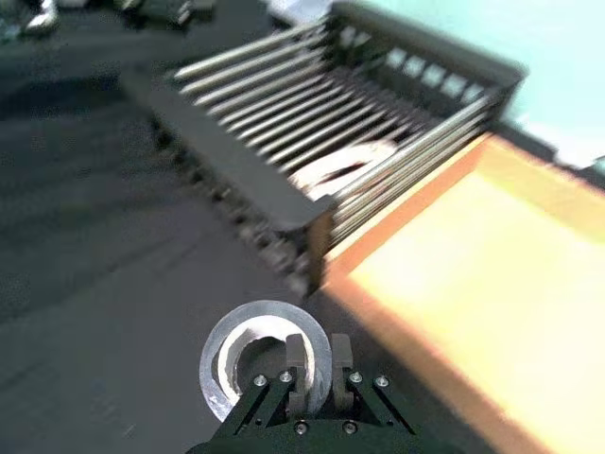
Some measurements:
- line length point (577, 315) to point (393, 186) (inches): 6.2
- direct distance point (77, 358)–the silver tape at (263, 363) (inches): 4.7
